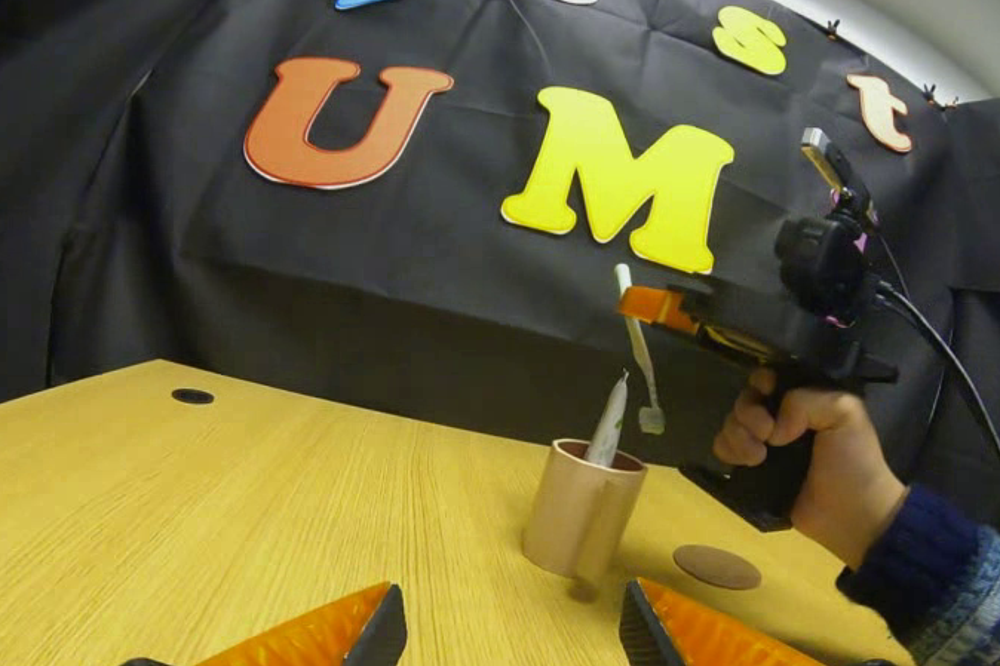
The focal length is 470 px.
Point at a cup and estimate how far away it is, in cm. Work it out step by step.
Position in the image: (582, 505)
Edges: (535, 497), (624, 528)
Apparent span = √((624 - 535)² + (528 - 497)²) = 94 px
True span ≈ 6.7 cm
Depth = focal length · true span / apparent span = 470 · 6.7 / 94 = 33.5 cm
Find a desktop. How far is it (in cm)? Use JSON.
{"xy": [146, 521], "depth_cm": 22.1}
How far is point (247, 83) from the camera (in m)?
0.512
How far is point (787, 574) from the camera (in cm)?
38.7
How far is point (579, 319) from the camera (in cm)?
68.9
